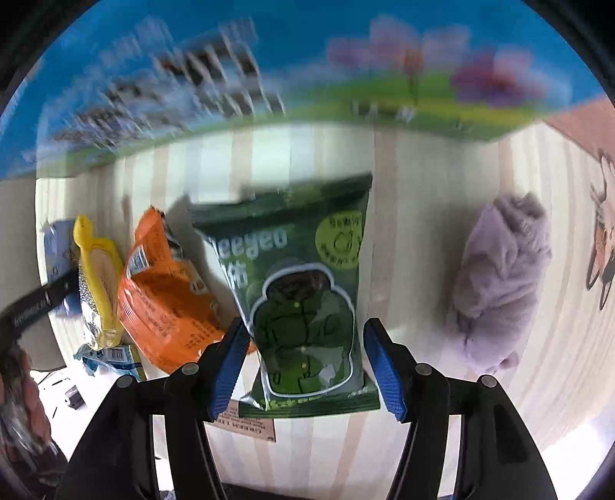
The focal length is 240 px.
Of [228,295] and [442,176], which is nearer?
[442,176]

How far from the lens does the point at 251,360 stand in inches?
6.68

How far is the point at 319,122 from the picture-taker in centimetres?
12.8

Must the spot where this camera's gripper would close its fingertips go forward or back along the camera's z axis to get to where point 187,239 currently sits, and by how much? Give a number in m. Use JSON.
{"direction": "forward", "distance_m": 0.030}

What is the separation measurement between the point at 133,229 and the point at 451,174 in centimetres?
25.0

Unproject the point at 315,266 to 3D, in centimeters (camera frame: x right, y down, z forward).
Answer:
(0.5, 0.2, 10.5)

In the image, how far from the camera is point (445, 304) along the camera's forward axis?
141mm

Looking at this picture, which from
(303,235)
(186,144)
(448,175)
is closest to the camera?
(303,235)

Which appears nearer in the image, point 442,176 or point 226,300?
point 442,176

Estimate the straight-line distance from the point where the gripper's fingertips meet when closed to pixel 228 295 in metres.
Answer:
0.066

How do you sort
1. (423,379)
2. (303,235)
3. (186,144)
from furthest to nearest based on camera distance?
1. (186,144)
2. (303,235)
3. (423,379)

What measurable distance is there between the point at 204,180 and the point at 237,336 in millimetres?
111

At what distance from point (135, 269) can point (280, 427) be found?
184mm

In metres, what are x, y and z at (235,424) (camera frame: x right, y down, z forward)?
(-0.071, 0.167, 0.192)

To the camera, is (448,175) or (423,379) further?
(448,175)

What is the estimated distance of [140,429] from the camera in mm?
48

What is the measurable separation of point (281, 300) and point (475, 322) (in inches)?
5.45

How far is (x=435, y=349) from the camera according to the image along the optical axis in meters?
0.148

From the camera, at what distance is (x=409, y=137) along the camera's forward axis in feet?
0.407

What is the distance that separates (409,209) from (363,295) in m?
0.062

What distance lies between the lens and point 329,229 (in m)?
0.103

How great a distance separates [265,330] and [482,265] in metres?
0.140

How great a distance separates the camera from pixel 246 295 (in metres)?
0.107

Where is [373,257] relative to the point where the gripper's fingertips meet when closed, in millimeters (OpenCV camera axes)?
(41, -39, 14)

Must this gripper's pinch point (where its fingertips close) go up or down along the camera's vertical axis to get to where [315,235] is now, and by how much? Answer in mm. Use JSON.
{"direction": "up", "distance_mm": 47}

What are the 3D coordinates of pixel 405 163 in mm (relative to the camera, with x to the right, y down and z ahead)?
(62, -61, 129)

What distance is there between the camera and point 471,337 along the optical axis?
0.451 feet
